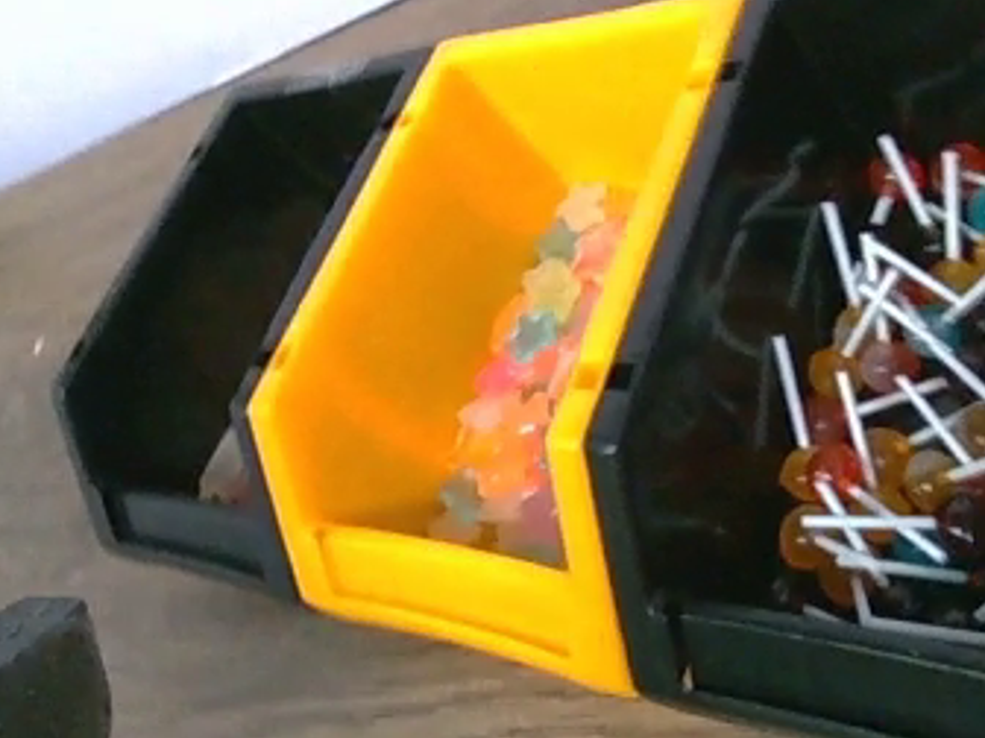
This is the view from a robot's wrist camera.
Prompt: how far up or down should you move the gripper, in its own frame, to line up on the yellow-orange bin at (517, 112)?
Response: 4.8 centimeters down

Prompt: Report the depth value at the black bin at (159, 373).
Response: roughly 43.3 centimeters

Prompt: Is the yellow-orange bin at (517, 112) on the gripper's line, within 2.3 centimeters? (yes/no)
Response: no

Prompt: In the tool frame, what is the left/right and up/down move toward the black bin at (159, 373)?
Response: 16.3 centimeters to the left, 15.2 centimeters down

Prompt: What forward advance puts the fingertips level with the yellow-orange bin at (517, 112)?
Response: roughly 29.9 centimeters

